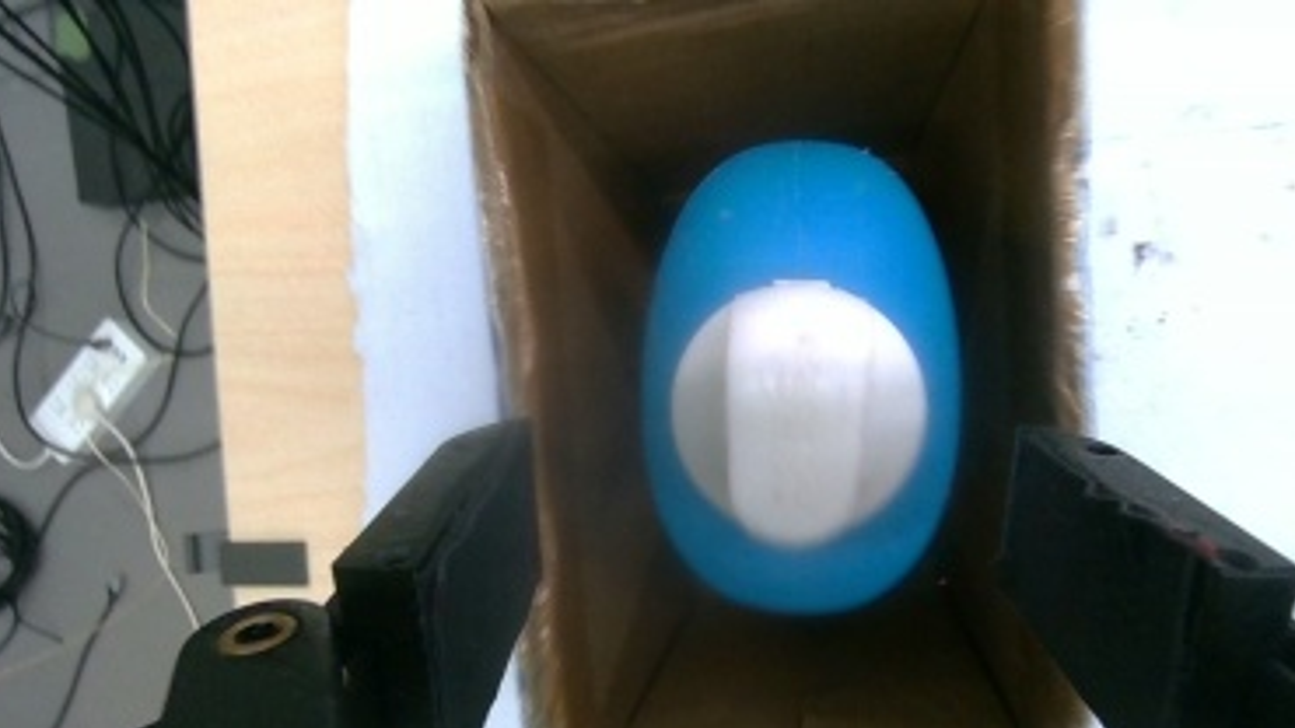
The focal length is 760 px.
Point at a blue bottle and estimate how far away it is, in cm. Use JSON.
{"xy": [803, 218], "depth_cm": 12.2}
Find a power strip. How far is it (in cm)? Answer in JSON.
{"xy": [85, 397], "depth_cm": 113.7}
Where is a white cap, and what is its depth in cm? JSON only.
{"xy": [799, 435], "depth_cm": 10.0}
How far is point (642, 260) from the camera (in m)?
0.226
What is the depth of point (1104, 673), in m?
0.077
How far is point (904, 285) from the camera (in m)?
0.121
